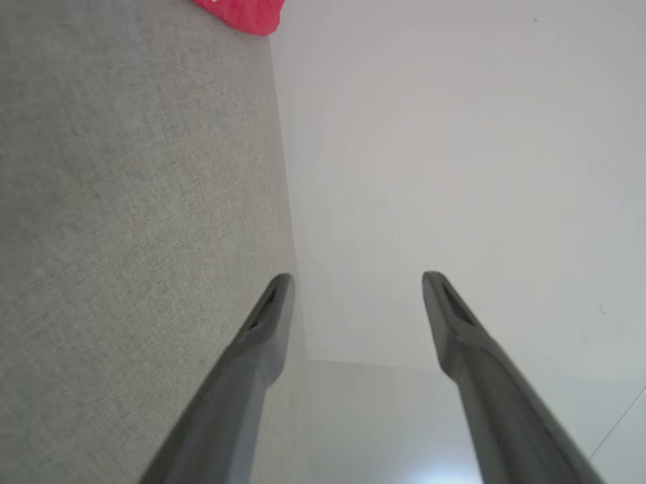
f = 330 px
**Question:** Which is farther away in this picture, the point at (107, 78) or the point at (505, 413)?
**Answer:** I think the point at (107, 78).

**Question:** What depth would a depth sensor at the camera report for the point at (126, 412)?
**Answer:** The depth is 174 millimetres.

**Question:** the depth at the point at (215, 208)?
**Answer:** I'd say 235 millimetres.

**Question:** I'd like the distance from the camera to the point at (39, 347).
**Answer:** Looks like 132 millimetres.

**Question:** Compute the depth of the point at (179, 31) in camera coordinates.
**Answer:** It's 190 millimetres away.

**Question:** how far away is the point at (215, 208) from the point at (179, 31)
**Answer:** ~106 millimetres

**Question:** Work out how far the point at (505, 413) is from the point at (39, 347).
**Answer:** approx 157 millimetres

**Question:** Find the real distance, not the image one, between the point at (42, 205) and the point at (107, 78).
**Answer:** It's about 61 millimetres.

